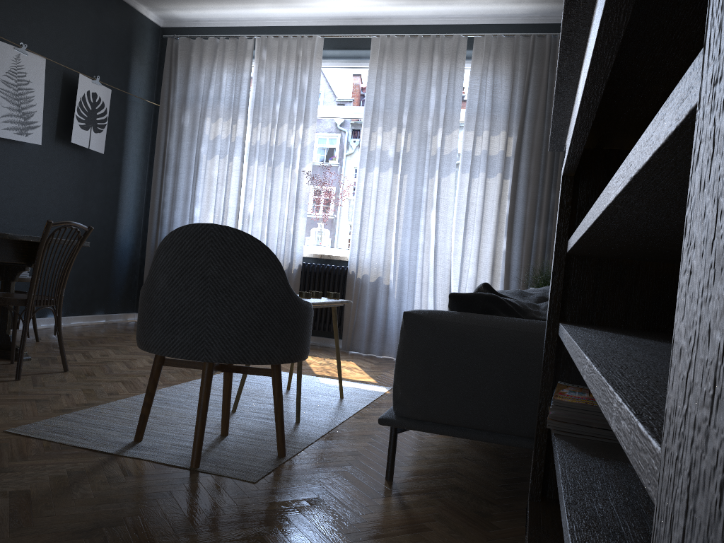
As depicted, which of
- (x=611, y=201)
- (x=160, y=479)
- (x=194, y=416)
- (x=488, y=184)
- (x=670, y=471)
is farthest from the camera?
(x=488, y=184)

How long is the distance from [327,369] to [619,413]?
3.95 m

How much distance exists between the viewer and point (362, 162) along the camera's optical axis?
216 inches

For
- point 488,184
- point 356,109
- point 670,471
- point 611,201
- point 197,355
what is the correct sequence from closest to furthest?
1. point 670,471
2. point 611,201
3. point 197,355
4. point 488,184
5. point 356,109

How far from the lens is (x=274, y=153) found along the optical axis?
224 inches

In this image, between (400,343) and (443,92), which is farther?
(443,92)

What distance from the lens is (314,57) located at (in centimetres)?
561

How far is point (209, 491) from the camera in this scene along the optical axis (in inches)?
74.3

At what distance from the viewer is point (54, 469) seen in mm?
1942

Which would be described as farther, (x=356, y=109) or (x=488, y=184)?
(x=356, y=109)

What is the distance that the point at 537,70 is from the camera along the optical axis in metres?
5.13

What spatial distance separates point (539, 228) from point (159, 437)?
12.0 feet

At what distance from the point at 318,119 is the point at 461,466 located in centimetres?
436

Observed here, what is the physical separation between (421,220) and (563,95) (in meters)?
3.96

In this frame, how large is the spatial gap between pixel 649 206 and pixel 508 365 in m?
1.27

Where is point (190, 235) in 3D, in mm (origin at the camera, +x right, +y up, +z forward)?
(-554, 148, 2024)

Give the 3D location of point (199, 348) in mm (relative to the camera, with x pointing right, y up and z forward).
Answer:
(-538, -220, 2068)

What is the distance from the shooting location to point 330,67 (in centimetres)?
600

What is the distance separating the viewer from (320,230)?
576cm

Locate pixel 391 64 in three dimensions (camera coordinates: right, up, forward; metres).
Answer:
(0.25, 1.87, 5.41)

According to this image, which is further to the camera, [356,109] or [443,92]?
[356,109]

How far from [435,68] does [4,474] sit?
179 inches

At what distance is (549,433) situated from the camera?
1863 mm
